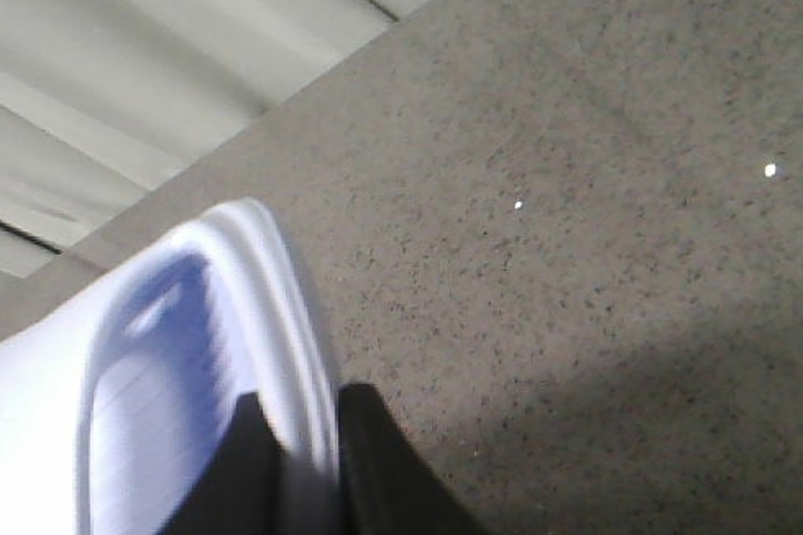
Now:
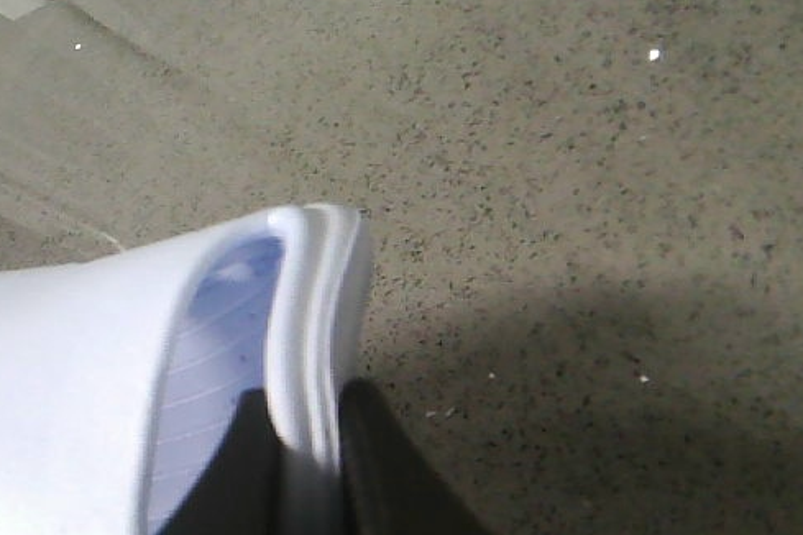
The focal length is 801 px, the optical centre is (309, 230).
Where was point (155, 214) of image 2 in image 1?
hidden
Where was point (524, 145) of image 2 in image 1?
[450, 281]
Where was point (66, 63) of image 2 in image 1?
hidden
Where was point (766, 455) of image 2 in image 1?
[633, 437]
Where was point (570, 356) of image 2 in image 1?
[509, 413]
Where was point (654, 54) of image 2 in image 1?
[518, 205]
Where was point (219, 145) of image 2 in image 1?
hidden
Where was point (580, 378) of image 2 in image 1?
[517, 425]
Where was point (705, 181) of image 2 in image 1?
[564, 278]
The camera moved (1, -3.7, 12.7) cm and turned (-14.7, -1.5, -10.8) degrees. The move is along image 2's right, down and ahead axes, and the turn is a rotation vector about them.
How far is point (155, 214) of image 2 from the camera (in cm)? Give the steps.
Match in image 1: hidden, so can't triangulate
Estimated depth ≈ 51.8 cm
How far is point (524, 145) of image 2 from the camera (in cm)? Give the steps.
Match in image 1: (450, 281)
Lens distortion: small
Corrected for the turn = (450, 281) rotated by (14.7, 1.5, 10.8) degrees = (481, 103)
Disparity in x = 481 - 524 = -43 px
Pixels from centre = 481 - 309 = 172 px
Depth = (focal length · move right - pixels from centre · move ahead) / disparity = (801 · 1 - 172 · 12.7) / (-43) = (801 - 2184.4) / (-43) = -1383.4 / (-43) = 32.2 cm
